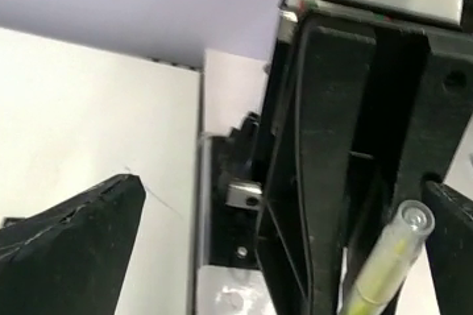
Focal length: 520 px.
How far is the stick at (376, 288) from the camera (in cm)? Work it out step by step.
Actual span ~ 1.0 cm
Edge pixels: (357, 277), (392, 297)
Span in the image = sqrt((392 - 357)**2 + (297 - 277)**2) = 40 px
Distance = focal length * actual span / span in the image = 520 * 1.0 / 40 = 13.0 cm
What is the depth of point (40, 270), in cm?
9.4
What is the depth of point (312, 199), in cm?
15.8
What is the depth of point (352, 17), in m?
0.161
